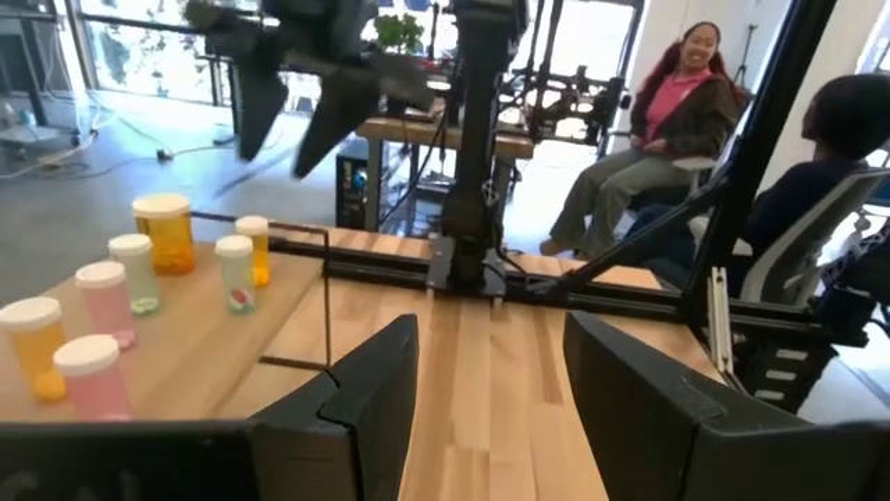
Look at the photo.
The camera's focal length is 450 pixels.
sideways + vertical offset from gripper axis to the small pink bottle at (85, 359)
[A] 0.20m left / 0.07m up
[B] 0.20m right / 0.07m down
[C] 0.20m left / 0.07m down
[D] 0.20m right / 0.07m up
[C]
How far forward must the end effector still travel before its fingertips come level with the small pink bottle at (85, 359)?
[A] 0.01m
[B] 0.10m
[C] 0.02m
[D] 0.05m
[B]
